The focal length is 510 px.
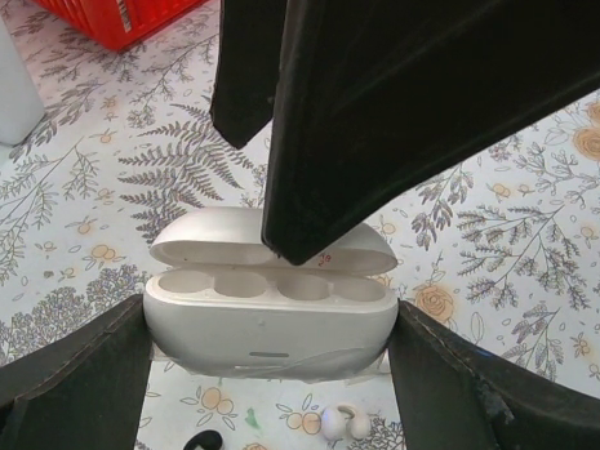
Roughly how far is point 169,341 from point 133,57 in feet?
1.330

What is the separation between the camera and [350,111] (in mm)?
97

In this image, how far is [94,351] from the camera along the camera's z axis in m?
0.099

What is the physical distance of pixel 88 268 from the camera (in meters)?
0.339

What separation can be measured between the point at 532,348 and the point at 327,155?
0.283 metres

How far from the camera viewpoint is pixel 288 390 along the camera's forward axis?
301mm

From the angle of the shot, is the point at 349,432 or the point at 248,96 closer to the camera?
the point at 248,96

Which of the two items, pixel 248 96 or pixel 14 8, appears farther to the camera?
pixel 14 8

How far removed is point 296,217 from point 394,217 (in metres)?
0.281

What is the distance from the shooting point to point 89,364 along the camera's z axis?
9.5 cm

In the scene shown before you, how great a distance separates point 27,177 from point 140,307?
305mm

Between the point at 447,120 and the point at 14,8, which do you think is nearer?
the point at 447,120

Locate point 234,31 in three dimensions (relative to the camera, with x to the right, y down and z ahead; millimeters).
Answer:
(-21, -63, 166)

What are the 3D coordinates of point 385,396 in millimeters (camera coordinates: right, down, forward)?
(51, 103, 302)

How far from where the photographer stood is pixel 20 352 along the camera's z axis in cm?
30.2

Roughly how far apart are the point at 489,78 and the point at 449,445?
7.0 cm

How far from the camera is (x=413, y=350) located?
0.125 m

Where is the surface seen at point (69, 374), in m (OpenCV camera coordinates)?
(-0.041, 0.026, 0.086)

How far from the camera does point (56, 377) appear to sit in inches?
3.33

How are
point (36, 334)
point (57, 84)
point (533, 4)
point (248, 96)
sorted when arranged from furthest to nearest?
point (57, 84)
point (36, 334)
point (248, 96)
point (533, 4)

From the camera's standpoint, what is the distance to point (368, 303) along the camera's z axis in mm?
128

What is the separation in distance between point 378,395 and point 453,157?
232mm

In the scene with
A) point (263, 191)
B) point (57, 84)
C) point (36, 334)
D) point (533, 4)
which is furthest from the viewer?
point (57, 84)
